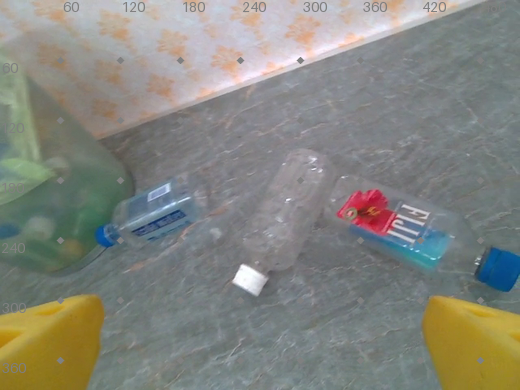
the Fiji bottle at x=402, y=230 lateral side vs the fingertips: Right.
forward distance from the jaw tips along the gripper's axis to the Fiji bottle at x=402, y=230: 15.9 cm.
